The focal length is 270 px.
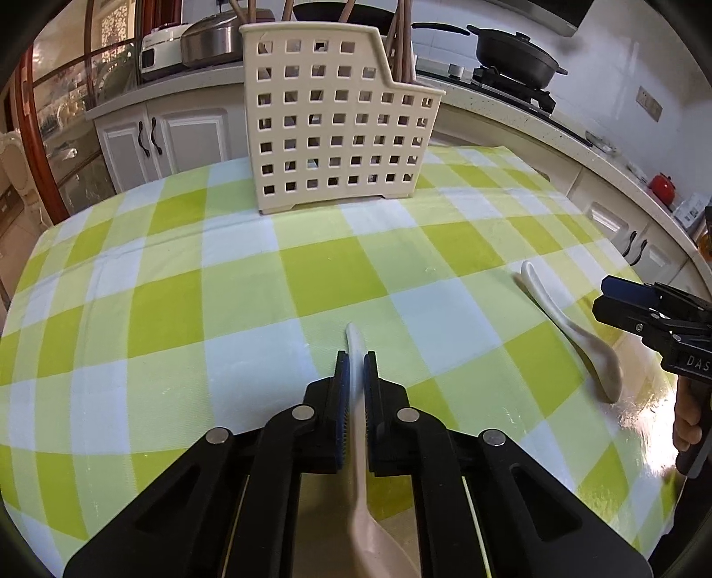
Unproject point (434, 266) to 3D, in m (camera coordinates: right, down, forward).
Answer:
(0.054, -0.019, 0.188)

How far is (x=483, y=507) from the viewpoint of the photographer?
0.052 metres

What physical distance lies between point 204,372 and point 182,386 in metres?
0.016

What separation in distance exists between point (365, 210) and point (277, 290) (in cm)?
10.6

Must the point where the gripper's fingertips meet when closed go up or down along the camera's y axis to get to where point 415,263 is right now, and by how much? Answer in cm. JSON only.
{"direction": "up", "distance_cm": 5.6}

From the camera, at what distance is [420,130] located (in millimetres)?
184

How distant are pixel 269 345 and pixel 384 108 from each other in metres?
0.173

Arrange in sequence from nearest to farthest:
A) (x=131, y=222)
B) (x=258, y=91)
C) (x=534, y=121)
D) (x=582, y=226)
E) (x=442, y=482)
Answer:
(x=442, y=482) < (x=258, y=91) < (x=131, y=222) < (x=582, y=226) < (x=534, y=121)

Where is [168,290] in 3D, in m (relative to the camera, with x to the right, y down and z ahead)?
(-0.125, -0.002, 0.150)

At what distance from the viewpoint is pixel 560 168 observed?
1.338ft

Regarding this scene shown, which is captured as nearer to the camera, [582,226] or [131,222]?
[131,222]

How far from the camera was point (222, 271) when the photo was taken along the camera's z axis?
16.4 centimetres

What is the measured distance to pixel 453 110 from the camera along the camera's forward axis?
393 millimetres

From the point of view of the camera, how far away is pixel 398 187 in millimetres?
227

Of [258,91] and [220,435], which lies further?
[258,91]

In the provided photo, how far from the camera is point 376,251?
19.1 centimetres

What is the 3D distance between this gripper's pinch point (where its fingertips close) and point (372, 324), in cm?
3.0

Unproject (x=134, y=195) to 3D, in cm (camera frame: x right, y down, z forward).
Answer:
(-24.9, -11.0, 21.5)

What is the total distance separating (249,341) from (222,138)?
643mm

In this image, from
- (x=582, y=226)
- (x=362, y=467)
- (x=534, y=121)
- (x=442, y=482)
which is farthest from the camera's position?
(x=534, y=121)

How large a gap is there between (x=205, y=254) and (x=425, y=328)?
156 mm

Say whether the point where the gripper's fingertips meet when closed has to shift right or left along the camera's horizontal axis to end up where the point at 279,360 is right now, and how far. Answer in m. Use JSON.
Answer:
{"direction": "left", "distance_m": 0.040}

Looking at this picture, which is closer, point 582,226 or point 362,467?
point 362,467

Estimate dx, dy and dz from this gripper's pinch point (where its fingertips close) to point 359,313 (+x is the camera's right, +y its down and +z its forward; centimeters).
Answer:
(0.1, -2.3, 2.7)

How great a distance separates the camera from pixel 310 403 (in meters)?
0.087

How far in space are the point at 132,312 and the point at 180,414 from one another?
8.2cm

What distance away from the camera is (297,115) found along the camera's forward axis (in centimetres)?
14.8
